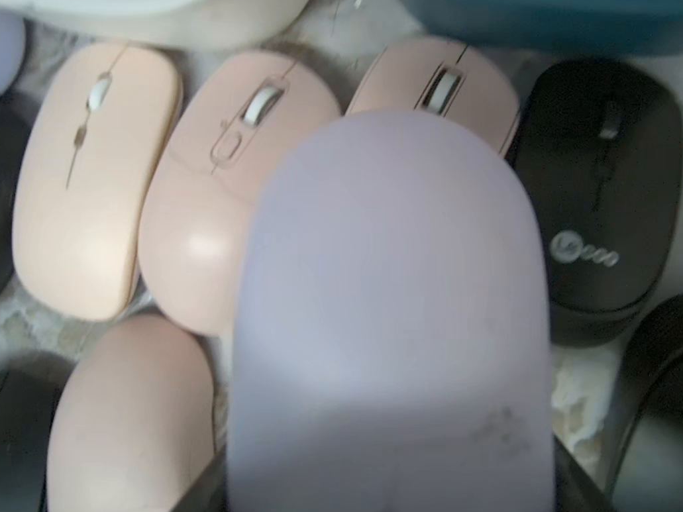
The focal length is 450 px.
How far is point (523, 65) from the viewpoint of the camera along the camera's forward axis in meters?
0.166

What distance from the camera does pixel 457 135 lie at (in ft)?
0.247

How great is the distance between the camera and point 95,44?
19.5cm

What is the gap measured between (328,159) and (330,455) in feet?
0.141

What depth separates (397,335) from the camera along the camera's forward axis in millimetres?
68

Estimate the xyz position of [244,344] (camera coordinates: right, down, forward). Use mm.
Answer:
(-15, 13, 76)

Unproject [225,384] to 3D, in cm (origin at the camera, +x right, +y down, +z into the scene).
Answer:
(-4.8, 5.0, 20.5)

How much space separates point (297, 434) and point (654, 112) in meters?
0.150

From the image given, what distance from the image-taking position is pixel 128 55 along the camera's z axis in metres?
0.188

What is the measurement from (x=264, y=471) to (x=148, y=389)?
12.6 centimetres

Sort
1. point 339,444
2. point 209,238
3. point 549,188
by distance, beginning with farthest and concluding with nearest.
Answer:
1. point 209,238
2. point 549,188
3. point 339,444

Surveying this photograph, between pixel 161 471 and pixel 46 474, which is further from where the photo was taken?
pixel 46 474

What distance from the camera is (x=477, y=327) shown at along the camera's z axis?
0.223ft

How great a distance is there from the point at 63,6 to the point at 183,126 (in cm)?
4.7

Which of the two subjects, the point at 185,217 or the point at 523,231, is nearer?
the point at 523,231

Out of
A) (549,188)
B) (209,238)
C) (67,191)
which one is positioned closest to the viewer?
(549,188)

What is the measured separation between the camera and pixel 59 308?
20.8 centimetres

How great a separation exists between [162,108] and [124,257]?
0.058 m

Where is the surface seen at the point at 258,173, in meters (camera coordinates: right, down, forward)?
(-0.029, -0.028, 0.161)

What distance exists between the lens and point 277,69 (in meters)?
0.170

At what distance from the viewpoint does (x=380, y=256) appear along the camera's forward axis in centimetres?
7.0
